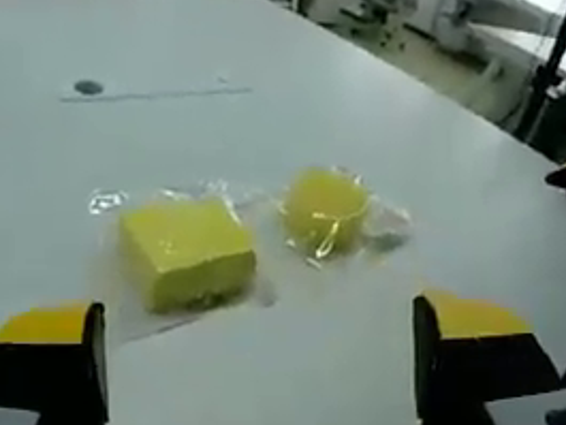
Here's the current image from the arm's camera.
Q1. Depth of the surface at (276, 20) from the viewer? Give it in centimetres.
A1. It's roughly 109 centimetres from the lens.

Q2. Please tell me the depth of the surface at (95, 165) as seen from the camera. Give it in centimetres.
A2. Maybe 43 centimetres.

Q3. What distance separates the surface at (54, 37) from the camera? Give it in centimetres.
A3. The surface at (54, 37) sits about 65 centimetres away.

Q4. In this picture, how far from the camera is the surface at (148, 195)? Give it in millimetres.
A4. 417 millimetres.

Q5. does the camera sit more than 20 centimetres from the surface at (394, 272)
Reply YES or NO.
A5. YES

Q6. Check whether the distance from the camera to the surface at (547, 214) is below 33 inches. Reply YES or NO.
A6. YES

